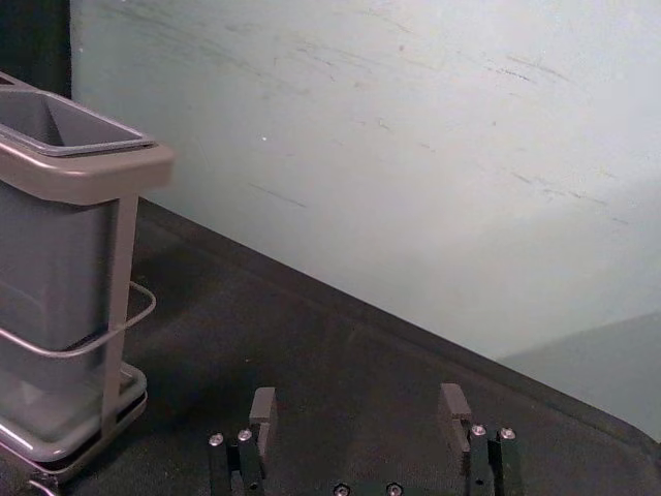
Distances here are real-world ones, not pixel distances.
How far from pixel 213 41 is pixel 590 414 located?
741 millimetres

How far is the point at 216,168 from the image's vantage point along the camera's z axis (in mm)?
775

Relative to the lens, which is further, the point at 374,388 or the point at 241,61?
the point at 241,61

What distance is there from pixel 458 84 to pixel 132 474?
1.984 ft

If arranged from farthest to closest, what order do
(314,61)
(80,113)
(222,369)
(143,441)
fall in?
(314,61), (222,369), (143,441), (80,113)

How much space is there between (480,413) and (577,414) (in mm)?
110

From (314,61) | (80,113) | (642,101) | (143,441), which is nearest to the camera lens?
(80,113)

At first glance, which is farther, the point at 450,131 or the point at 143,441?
the point at 450,131

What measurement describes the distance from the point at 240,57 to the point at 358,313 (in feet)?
1.674

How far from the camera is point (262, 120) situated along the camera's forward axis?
2.331 ft

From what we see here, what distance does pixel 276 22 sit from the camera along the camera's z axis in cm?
64.5

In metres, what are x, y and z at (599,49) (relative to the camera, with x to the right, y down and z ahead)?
(0.355, -0.263, 0.530)

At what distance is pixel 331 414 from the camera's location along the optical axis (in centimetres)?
29.0

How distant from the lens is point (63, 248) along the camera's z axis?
0.155 metres

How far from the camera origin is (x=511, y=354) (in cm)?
72.5

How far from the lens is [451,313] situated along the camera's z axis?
732mm

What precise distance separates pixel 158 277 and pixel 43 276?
0.682 ft

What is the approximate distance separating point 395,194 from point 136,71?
1.746 ft

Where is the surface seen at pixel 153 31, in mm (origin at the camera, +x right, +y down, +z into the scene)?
(-313, -386, 715)

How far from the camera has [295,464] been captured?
0.819 feet

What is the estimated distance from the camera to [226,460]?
123mm

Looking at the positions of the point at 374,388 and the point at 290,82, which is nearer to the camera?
the point at 374,388

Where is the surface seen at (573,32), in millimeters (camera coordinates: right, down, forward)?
(323, -287, 533)
